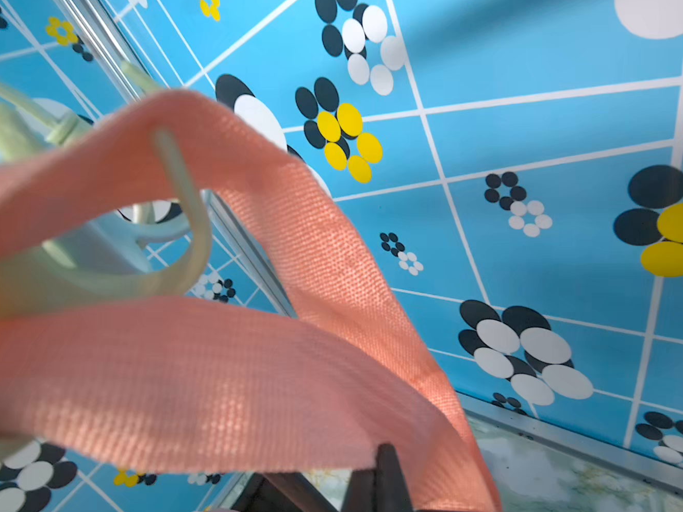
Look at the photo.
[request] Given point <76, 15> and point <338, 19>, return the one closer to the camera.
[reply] point <338, 19>
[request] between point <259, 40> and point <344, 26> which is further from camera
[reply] point <259, 40>
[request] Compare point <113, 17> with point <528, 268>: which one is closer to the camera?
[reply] point <528, 268>
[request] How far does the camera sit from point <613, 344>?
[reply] 32 cm
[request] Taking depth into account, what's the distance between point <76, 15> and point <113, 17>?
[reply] 4 cm
